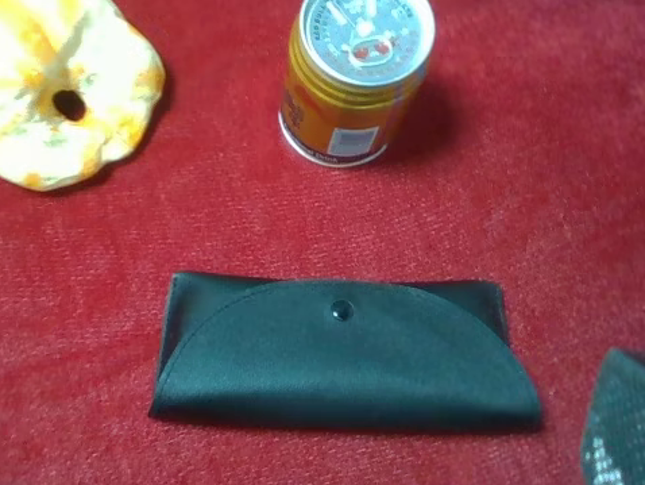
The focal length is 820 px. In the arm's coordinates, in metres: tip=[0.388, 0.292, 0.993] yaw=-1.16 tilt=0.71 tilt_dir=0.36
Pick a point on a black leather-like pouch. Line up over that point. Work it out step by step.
Black leather-like pouch: at (259, 353)
Where the gripper would land: (199, 452)
Gap right in the picture ≈ 0.027 m
Gap up in the picture ≈ 0.041 m
Picture right, in the arm's axes = (cos(yaw), sin(yaw)) = (cos(-1.16), sin(-1.16)) = (0.399, -0.917)
Picture up, in the arm's axes = (-sin(yaw), cos(yaw)) = (0.917, 0.399)
Move = gap right × picture right + gap up × picture up = 0.027 × (0.399, -0.917) + 0.041 × (0.917, 0.399) = (0.048, -0.008) m
Target = tip + move = (0.388, 0.292) + (0.048, -0.008) = (0.436, 0.284) m
Distance to move = √(0.048² + (-0.008)²) = 0.049 m
Already lined up (within 0.02 m)? 0.049 ≥ 0.02, so no
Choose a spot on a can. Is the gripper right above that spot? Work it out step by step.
Can: at (362, 38)
Where the gripper would land: (199, 452)
Gap right in the picture ≈ 0.069 m
Gap up in the picture ≈ 0.171 m
Picture right, in the arm's axes = (cos(yaw), sin(yaw)) = (cos(-1.16), sin(-1.16)) = (0.399, -0.917)
Picture up, in the arm's axes = (-sin(yaw), cos(yaw)) = (0.917, 0.399)
Move = gap right × picture right + gap up × picture up = 0.069 × (0.399, -0.917) + 0.171 × (0.917, 0.399) = (0.184, 0.005) m
Target = tip + move = (0.388, 0.292) + (0.184, 0.005) = (0.572, 0.297) m
Distance to move = √(0.184² + 0.005²) = 0.184 m
Lined up (within 0.02 m)? 0.184 ≥ 0.02, so no
